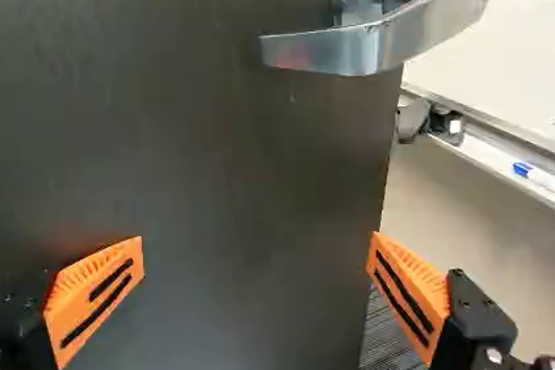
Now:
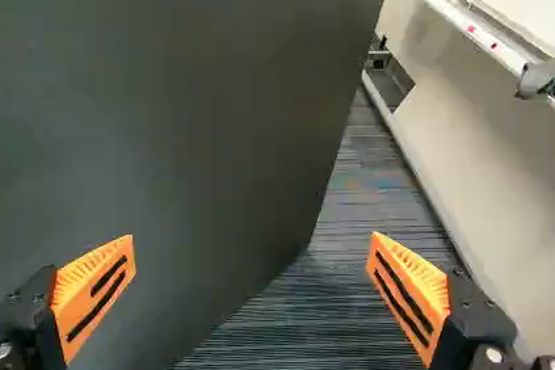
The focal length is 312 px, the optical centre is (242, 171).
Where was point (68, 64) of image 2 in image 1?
out of view
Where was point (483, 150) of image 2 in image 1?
[401, 186]
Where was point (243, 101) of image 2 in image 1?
hidden
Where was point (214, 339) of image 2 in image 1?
out of view
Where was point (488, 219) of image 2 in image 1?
[434, 255]
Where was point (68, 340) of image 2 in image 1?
on the gripper
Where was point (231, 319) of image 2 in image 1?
out of view
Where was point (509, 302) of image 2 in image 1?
hidden
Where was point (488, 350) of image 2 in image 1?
on the gripper
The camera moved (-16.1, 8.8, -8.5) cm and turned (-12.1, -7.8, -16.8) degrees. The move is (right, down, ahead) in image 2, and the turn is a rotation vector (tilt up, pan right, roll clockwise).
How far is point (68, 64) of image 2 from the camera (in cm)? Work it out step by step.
Same point in image 1: out of view, so can't triangulate
Depth by eye ≈ 29.5 cm
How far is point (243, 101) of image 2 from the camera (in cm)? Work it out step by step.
Same point in image 1: hidden, so can't triangulate
Depth by eye ≈ 48.5 cm
